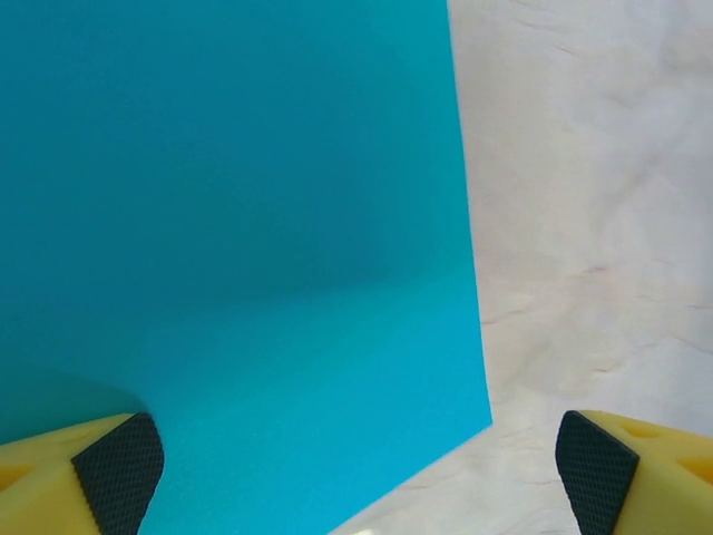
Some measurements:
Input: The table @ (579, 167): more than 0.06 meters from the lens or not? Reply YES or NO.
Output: YES
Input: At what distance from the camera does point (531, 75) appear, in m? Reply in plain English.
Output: Point (531, 75) lies at roughly 0.129 meters from the camera.
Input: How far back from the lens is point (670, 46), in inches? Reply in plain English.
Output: Looking through the camera, point (670, 46) is about 6.4 inches away.
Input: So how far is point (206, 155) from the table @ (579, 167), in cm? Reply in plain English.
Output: The distance from point (206, 155) to the table @ (579, 167) is 12.6 centimeters.
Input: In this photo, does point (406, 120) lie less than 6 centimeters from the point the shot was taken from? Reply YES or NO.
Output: NO
